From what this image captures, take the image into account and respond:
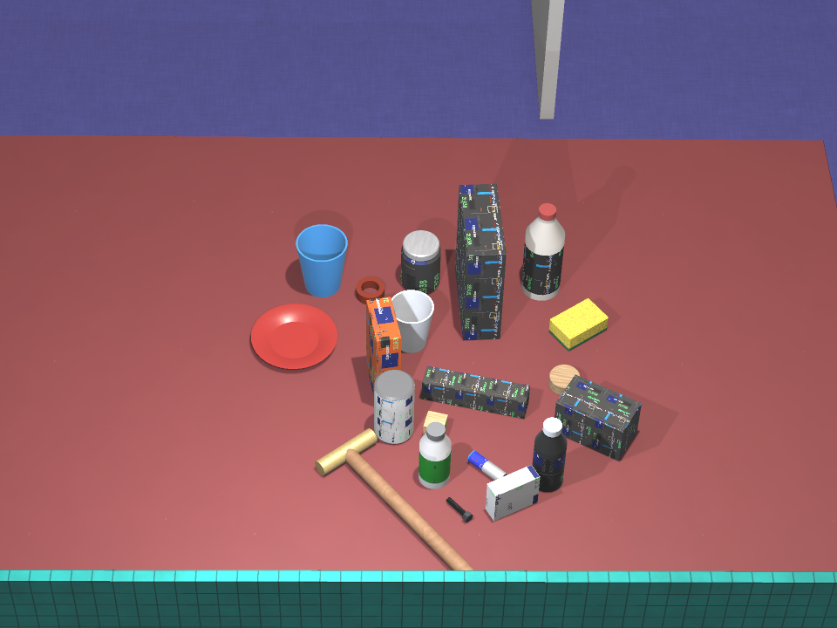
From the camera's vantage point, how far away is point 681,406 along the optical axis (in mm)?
3449

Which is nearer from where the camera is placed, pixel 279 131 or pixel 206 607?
pixel 206 607

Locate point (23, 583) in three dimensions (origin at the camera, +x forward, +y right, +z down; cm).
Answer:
(299.0, -58.0, 39.7)

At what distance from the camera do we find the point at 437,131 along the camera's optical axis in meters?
4.986

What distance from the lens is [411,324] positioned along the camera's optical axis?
3.442 metres

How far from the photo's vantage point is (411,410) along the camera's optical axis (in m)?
3.337

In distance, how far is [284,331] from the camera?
3.540m

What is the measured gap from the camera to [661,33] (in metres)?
5.243

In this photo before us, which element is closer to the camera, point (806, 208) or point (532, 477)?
point (532, 477)

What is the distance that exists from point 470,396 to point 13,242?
899 mm

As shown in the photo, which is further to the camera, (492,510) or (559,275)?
(559,275)

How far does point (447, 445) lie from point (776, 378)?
620 mm

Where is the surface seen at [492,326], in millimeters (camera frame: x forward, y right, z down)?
(3515, 127, 22)

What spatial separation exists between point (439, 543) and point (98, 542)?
21.46 inches

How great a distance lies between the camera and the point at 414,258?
3538 millimetres

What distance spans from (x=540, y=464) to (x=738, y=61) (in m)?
2.184

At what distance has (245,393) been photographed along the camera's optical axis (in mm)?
3450
